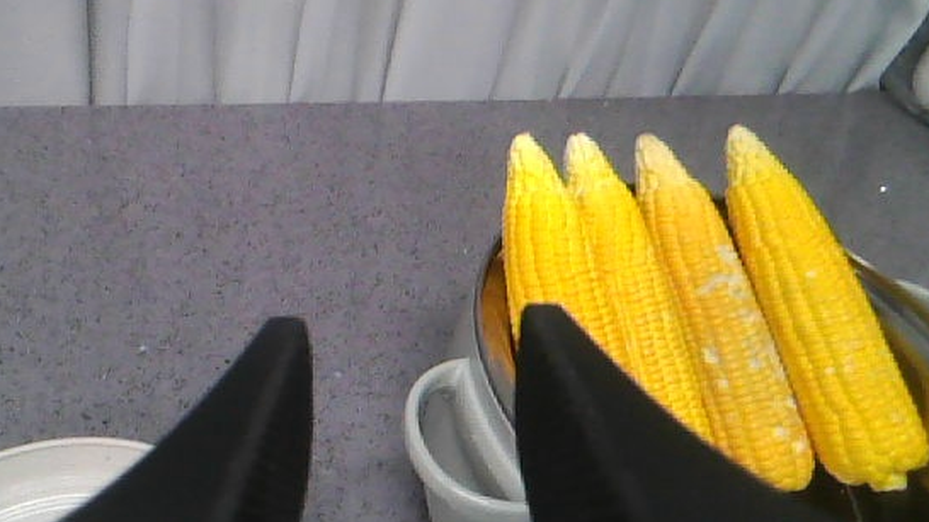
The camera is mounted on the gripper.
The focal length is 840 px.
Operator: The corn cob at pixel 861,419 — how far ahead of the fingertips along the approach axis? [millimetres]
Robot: Looks like 200 millimetres.
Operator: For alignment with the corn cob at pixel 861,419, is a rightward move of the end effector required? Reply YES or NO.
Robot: YES
